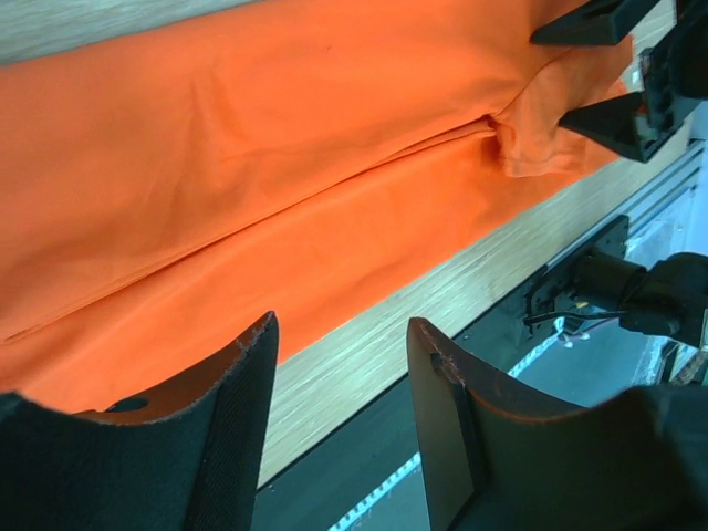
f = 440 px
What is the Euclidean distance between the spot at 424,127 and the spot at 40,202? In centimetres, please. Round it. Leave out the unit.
23
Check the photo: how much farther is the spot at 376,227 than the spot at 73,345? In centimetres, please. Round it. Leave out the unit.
10
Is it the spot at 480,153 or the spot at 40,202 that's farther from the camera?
spot at 480,153
